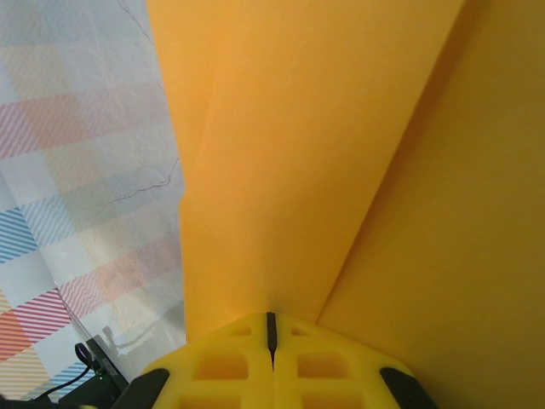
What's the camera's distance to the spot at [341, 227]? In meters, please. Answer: about 0.065 m
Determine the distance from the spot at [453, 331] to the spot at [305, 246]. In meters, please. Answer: about 0.032 m
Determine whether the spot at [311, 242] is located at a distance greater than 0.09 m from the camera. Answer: no
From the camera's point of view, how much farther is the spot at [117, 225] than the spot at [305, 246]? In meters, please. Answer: about 0.099 m
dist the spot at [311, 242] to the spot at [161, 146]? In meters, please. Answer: about 0.060 m
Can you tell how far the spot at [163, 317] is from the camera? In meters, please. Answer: about 0.179 m
